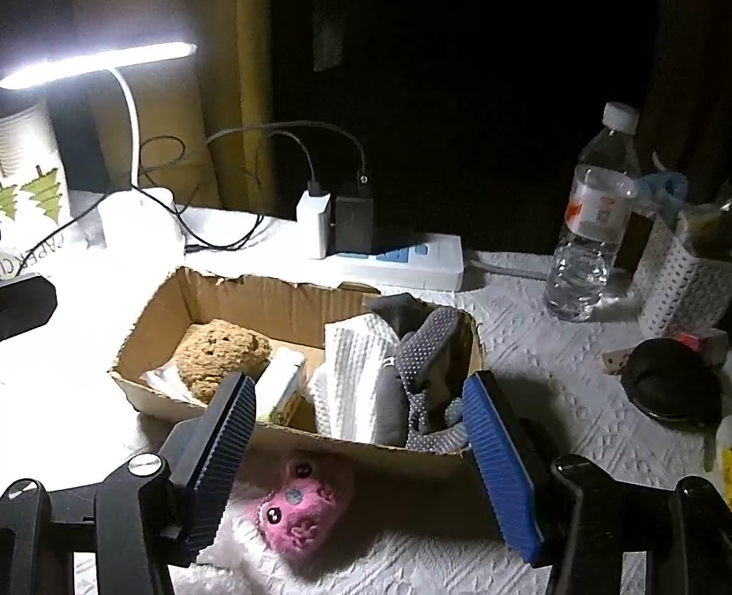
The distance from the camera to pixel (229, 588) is 22 centimeters.
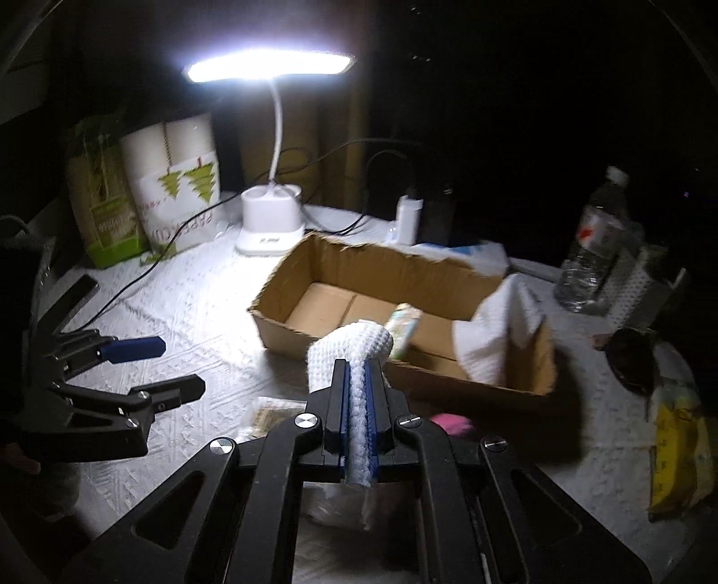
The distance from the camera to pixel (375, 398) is 9 centimeters.
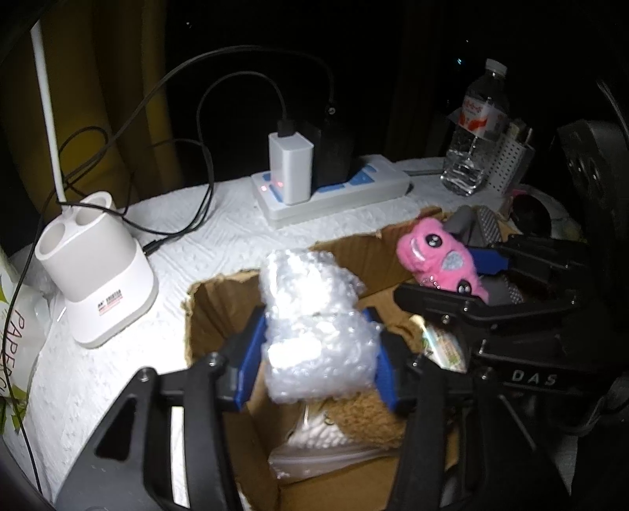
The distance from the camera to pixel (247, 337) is 9 centimeters.
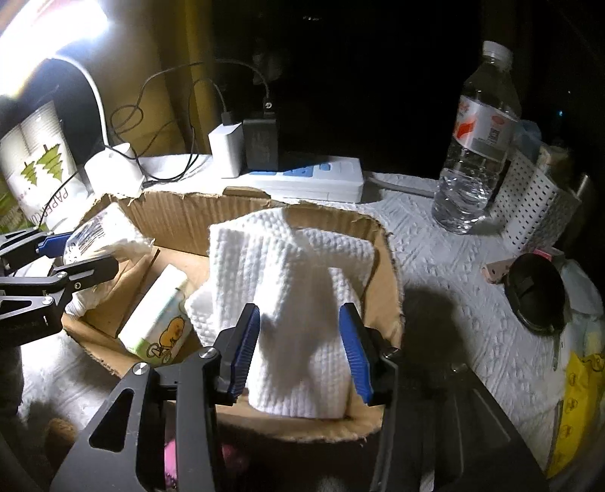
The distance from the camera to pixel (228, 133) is 22 centimeters.
